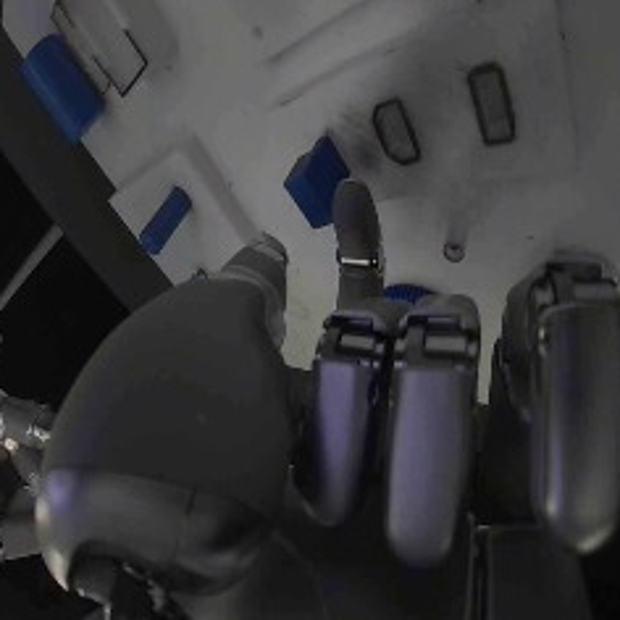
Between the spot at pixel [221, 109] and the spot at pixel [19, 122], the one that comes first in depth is the spot at pixel [221, 109].
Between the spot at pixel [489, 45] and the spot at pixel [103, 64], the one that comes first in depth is the spot at pixel [489, 45].
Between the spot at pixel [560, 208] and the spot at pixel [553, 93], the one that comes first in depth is the spot at pixel [553, 93].
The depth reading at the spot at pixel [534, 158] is 0.106 m.
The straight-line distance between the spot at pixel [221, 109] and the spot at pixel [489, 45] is 0.135 m.
